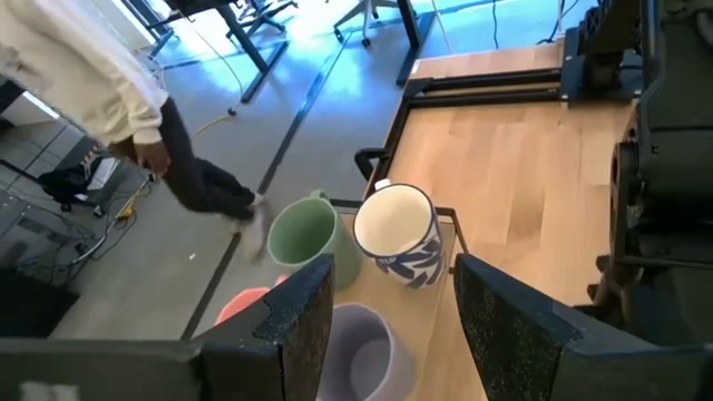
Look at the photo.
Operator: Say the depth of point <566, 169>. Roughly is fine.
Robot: It's about 60 centimeters away.
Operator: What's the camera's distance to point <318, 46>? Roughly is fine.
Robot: Somewhere near 278 centimeters.
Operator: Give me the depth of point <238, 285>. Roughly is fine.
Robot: Somewhere near 173 centimeters.
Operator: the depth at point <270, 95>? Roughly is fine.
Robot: The camera is 261 centimeters from point <270, 95>.
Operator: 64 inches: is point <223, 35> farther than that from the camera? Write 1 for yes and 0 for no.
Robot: 1
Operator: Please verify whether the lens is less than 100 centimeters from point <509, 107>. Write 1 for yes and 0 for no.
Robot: 1
